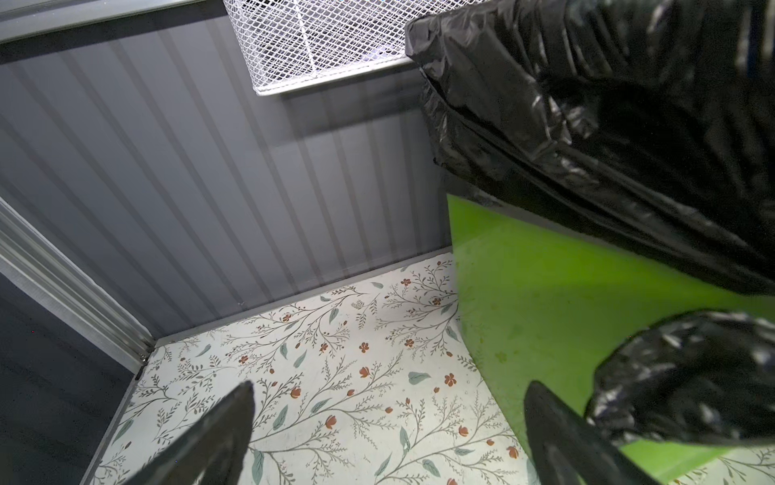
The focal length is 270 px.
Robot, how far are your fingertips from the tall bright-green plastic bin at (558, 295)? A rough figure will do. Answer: 12 cm from the fingertips.
